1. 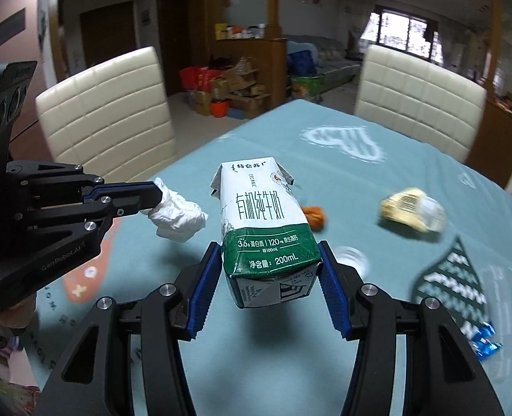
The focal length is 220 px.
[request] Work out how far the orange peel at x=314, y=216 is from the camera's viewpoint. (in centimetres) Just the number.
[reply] 24.2
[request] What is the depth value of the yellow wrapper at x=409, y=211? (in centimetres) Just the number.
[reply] 22.3
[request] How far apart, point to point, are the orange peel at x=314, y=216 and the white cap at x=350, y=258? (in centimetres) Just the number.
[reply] 6.2
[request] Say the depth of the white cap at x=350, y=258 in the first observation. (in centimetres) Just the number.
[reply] 21.5
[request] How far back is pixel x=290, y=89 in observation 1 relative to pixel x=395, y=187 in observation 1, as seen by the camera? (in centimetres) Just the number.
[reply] 204.0
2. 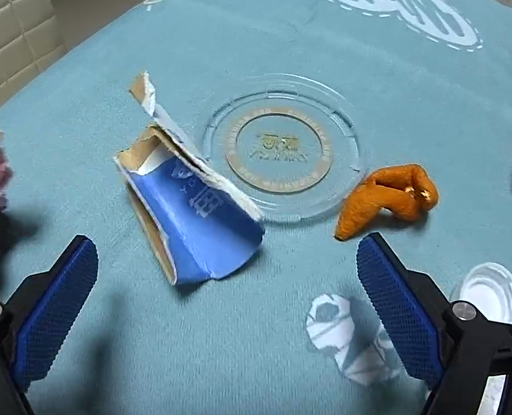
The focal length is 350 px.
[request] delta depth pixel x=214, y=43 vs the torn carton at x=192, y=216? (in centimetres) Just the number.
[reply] 7.5
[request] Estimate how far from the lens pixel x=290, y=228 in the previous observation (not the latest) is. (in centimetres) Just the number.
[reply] 11.8
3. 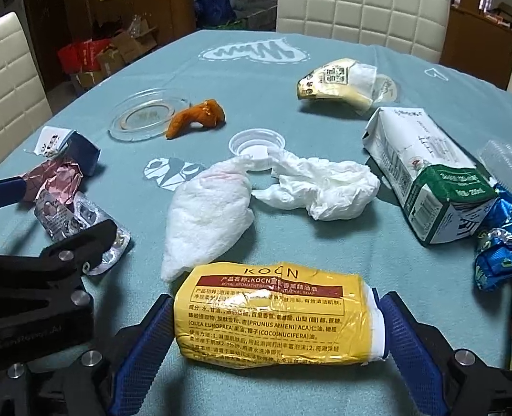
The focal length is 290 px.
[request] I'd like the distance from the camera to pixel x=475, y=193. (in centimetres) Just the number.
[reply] 13.2
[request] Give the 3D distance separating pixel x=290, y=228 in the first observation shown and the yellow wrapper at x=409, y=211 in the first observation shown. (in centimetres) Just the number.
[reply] 19.6
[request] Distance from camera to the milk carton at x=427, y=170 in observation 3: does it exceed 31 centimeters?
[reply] Nope.
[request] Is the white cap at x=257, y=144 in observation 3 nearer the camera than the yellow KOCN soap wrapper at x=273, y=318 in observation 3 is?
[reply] Nope.
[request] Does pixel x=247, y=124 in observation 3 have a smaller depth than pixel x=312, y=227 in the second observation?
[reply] Nope.
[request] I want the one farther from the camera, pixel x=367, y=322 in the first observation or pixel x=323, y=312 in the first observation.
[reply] pixel x=323, y=312 in the first observation
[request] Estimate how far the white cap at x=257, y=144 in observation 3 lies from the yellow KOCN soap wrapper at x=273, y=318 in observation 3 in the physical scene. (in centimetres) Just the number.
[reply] 14.6
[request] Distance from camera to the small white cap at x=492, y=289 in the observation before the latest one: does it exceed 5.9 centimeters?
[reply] Yep.
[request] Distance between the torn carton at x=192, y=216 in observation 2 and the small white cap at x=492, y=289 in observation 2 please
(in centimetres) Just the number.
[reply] 14.8
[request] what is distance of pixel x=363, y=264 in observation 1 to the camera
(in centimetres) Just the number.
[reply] 20.4
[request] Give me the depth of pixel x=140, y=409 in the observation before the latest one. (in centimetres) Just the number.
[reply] 11.6
